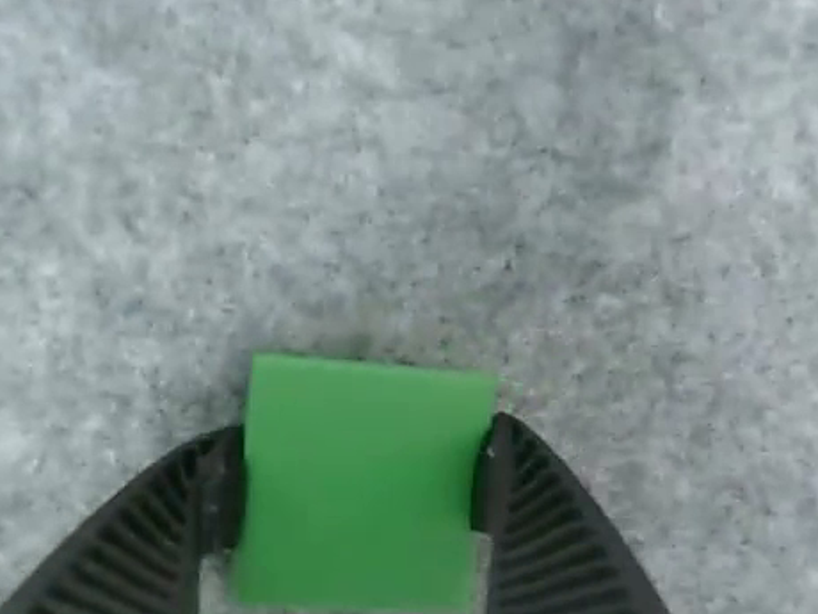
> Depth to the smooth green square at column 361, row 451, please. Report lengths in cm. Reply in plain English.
The smooth green square at column 361, row 451 lies at roughly 11.5 centimetres from the camera.
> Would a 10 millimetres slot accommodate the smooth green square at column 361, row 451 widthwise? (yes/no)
No
